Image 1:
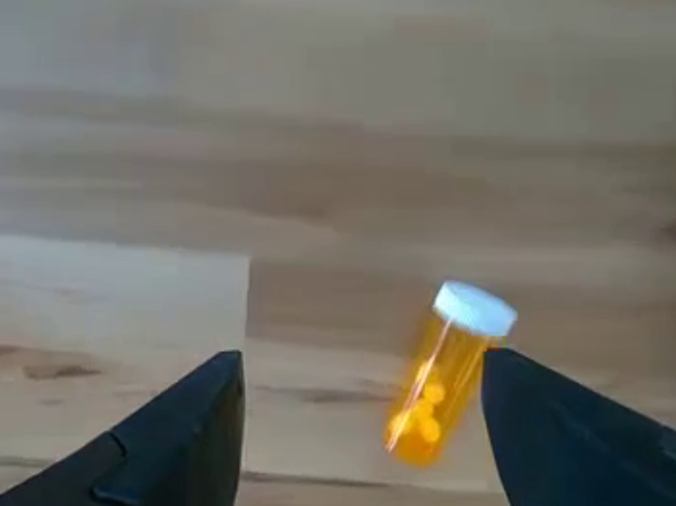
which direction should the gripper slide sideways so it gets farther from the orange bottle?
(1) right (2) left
2
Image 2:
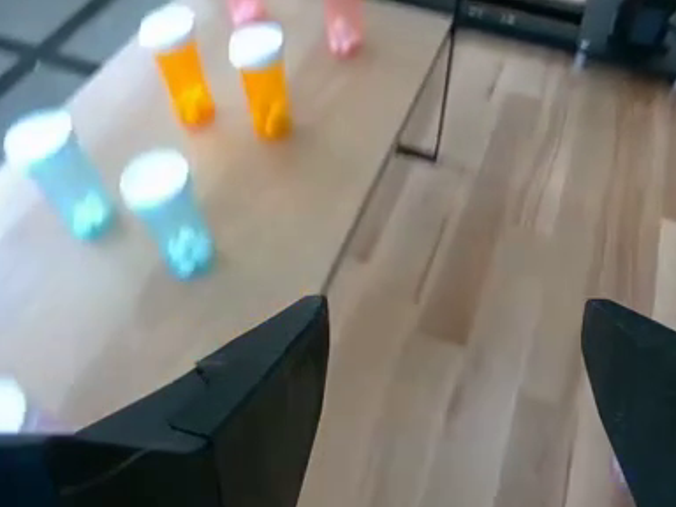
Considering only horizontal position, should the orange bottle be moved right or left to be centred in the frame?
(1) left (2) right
2
